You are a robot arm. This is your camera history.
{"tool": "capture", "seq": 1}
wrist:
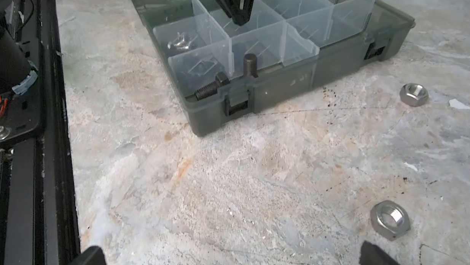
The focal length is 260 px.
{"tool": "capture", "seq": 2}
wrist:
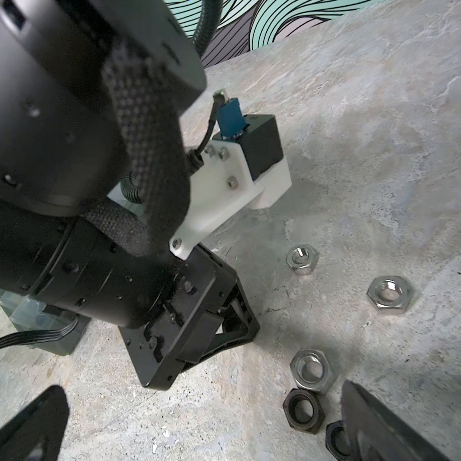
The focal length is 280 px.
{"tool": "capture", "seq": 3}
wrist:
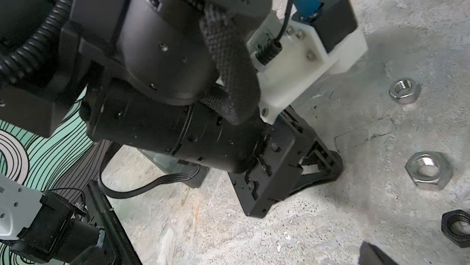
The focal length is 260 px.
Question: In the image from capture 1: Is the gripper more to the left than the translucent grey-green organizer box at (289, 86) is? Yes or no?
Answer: Yes

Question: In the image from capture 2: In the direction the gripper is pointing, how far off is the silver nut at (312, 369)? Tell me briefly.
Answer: The silver nut at (312, 369): 6.6 cm.

